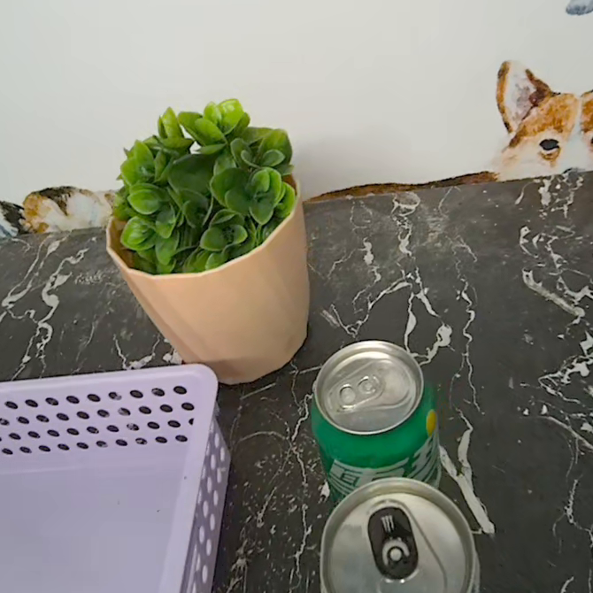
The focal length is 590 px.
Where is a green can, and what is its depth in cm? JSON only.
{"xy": [374, 400], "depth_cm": 28.9}
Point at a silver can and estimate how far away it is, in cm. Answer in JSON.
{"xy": [397, 558], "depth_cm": 20.5}
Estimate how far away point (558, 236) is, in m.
0.513
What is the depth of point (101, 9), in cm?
53.5
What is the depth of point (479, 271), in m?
0.502
